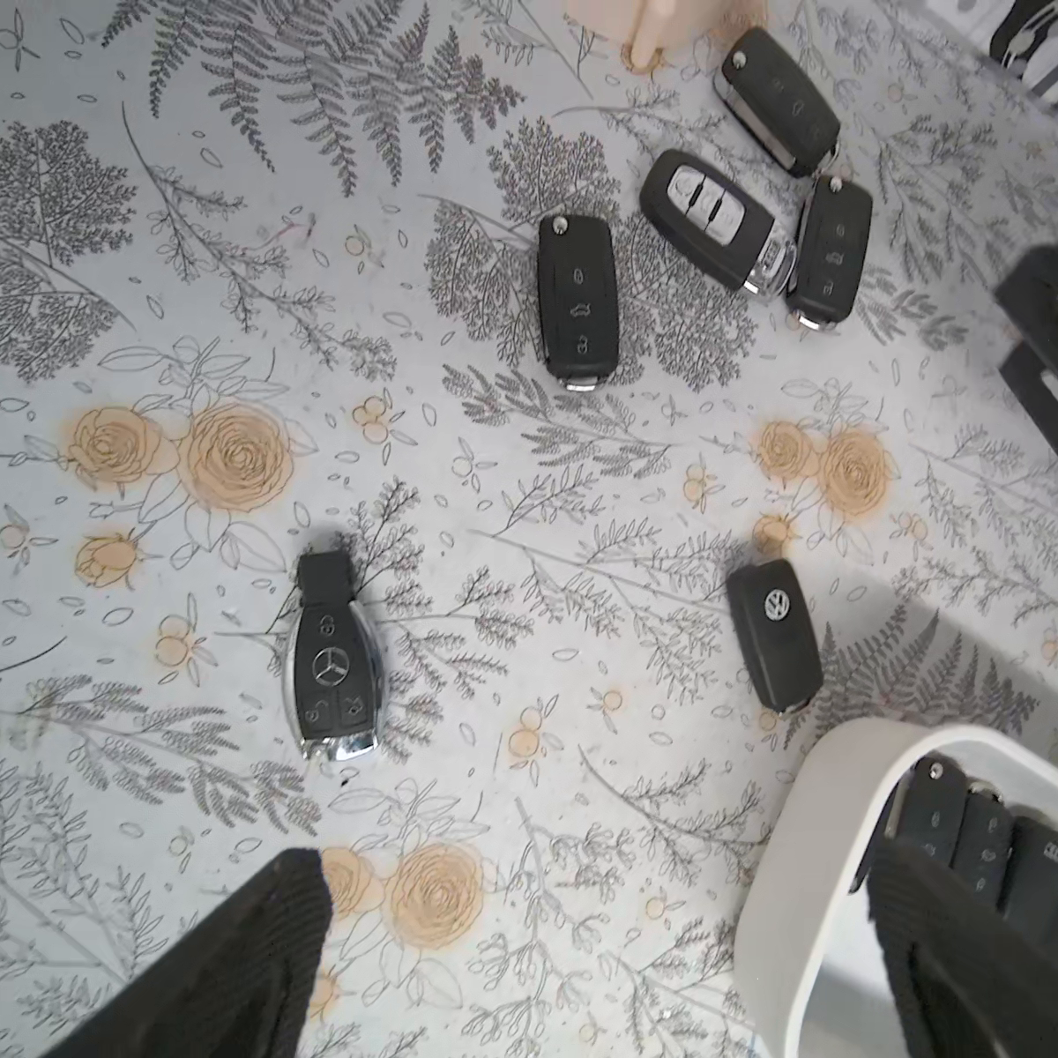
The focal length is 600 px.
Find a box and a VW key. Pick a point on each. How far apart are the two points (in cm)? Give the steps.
Box: pixel (784, 869), depth ~ 25.4 cm
VW key: pixel (775, 637), depth ~ 27.1 cm
Difference across the image ~ 9.0 cm
Depth difference = 27.1 - 25.4 = 1.7 cm
Total distance = sqrt(difference across the image**2 + depth difference**2) = sqrt(9.0**2 + 1.7**2) = 9.2 cm
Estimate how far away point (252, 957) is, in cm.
7.7
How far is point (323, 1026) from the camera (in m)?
0.232
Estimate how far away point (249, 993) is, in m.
0.077
